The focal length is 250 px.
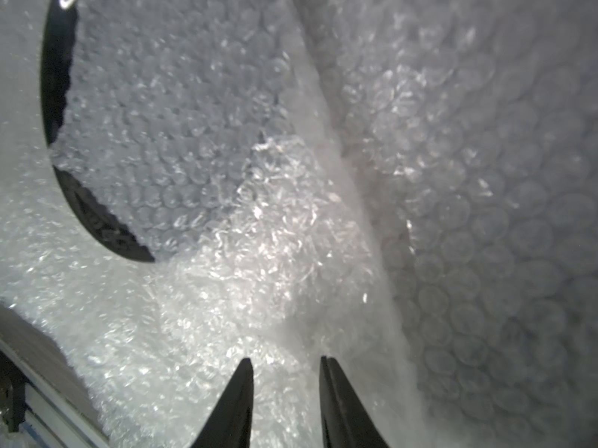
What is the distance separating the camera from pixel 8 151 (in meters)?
0.168

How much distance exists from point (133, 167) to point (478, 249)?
0.137m

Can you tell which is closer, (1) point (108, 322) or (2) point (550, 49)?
(2) point (550, 49)

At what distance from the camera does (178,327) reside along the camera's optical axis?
0.138 m

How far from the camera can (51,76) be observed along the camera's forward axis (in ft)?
0.394

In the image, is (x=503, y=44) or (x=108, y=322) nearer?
(x=503, y=44)

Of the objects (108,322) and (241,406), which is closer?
(241,406)

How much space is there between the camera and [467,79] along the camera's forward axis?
7.2 cm

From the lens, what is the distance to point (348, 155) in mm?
88

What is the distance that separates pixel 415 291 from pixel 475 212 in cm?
3.2

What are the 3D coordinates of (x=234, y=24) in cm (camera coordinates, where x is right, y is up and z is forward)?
(-2.2, 6.4, 8.6)

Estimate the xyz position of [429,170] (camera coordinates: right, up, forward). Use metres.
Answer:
(0.041, 0.016, 0.080)

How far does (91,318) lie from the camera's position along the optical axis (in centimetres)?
16.5

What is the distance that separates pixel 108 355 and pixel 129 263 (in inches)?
2.64

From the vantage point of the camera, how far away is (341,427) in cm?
6.8

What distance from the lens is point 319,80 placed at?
3.36 inches

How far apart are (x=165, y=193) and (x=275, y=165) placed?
51mm

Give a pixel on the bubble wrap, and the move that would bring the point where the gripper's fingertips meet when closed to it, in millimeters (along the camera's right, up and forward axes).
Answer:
(490,195), offset (57, 59, -20)
